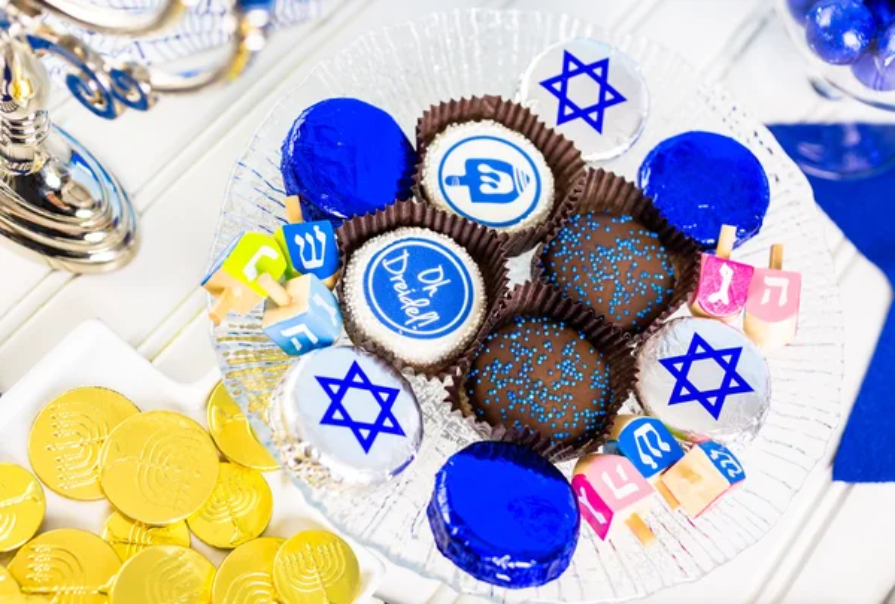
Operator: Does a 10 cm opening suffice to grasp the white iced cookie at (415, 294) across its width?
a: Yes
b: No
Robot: a: Yes
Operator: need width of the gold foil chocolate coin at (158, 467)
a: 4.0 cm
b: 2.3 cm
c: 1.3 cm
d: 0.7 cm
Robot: a: 4.0 cm
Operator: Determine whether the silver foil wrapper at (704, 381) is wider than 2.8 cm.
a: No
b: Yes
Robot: b: Yes
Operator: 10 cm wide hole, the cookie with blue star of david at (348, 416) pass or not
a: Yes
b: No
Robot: a: Yes
